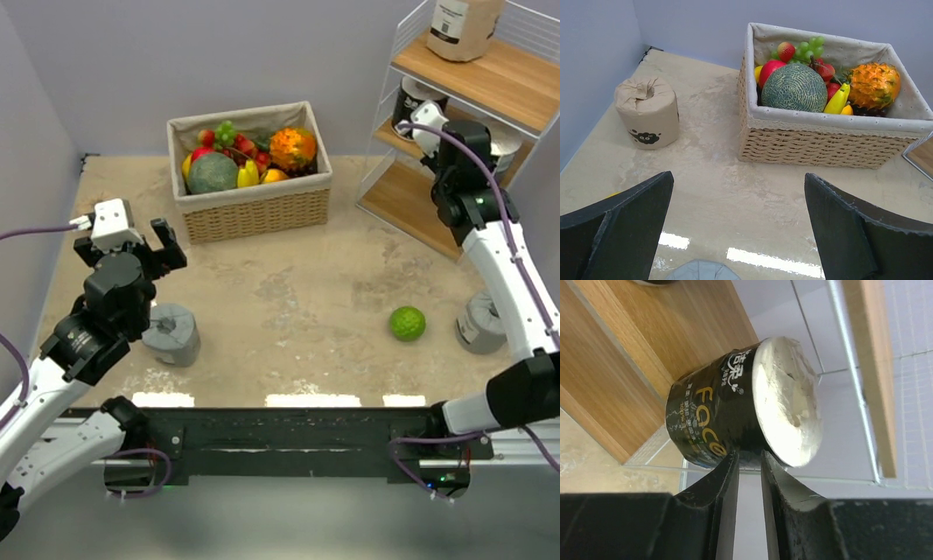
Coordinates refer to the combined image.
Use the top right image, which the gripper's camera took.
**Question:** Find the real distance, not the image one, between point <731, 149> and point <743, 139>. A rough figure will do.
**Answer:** 8 centimetres.

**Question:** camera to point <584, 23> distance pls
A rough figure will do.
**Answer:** 44 centimetres.

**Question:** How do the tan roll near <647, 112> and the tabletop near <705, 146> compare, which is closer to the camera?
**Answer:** The tan roll.

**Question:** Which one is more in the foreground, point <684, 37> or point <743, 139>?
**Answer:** Point <743, 139>.

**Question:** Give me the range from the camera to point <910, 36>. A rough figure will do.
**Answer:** 53 centimetres.

